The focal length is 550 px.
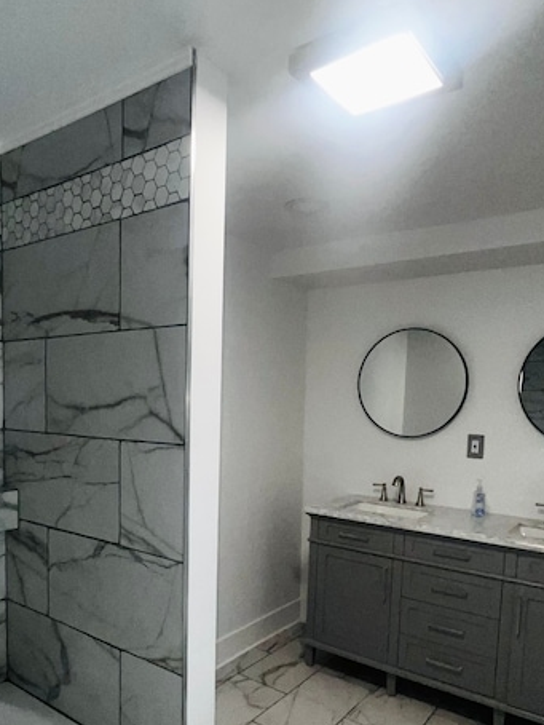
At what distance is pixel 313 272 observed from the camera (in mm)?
3204

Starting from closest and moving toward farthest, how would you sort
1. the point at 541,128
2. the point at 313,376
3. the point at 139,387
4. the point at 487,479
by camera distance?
1. the point at 139,387
2. the point at 541,128
3. the point at 487,479
4. the point at 313,376

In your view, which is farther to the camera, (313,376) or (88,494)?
(313,376)

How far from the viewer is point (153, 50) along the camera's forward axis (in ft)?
4.94

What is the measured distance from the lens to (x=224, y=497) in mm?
2934

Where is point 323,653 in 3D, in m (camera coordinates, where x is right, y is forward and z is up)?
(0.30, 3.06, -1.74)

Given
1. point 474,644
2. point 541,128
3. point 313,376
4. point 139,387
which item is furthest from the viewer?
point 313,376

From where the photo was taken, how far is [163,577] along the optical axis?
1446 mm

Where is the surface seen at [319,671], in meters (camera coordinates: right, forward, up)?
(0.26, 2.88, -1.75)

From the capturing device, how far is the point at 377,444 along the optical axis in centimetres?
338

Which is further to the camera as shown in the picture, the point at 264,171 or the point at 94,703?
the point at 264,171

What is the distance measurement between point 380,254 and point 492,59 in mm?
1482

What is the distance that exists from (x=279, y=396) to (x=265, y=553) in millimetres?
974

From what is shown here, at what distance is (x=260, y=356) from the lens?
3.26 meters

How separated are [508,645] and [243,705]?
1.28 meters

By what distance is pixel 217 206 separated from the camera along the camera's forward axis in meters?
1.59

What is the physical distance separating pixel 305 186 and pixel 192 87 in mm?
913

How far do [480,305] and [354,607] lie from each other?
1756 millimetres

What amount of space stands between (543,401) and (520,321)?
430 millimetres

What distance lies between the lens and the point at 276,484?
338cm

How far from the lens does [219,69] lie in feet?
5.18

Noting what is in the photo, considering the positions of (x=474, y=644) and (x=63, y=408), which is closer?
(x=63, y=408)

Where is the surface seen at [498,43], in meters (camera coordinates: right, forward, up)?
(0.52, 1.48, 0.73)
